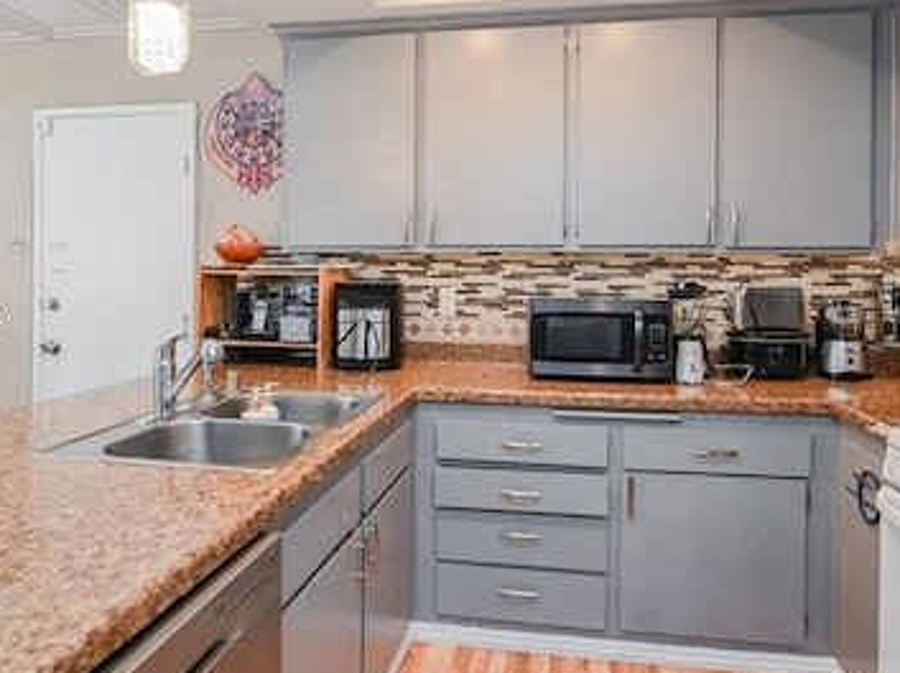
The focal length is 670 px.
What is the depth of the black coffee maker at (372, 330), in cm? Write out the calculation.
Opposite edges: (367, 279), (367, 370)
True span ≈ 36.4 cm
Span in the image = 370 − 279 = 91 px
Distance from the camera = focal length × true span / span in the image = 670 × 36.4 / 91 = 268.0 cm
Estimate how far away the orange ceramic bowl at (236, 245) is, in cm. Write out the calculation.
Opposite edges: (213, 246), (265, 246)
True span ≈ 21.6 cm
Span in the image = 265 − 213 = 52 px
Distance from the camera = focal length × true span / span in the image = 670 × 21.6 / 52 = 278.3 cm
